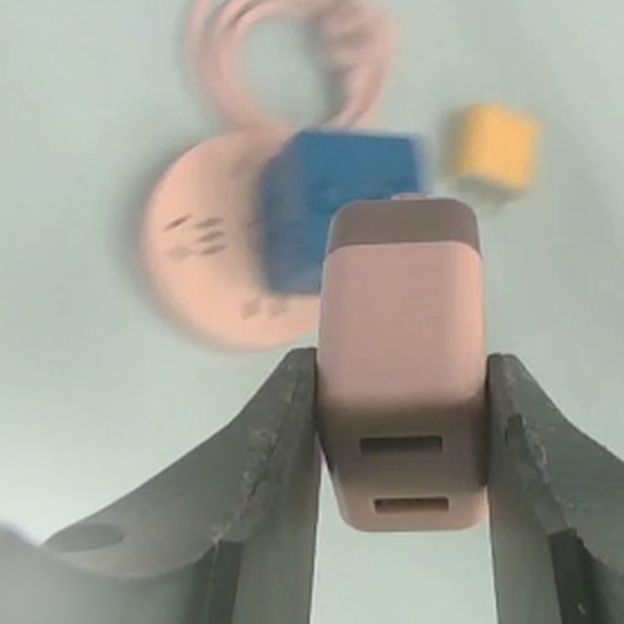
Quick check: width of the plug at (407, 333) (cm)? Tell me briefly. Somewhere near 2.5 cm.
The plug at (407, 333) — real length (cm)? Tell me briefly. 5.5 cm end to end.
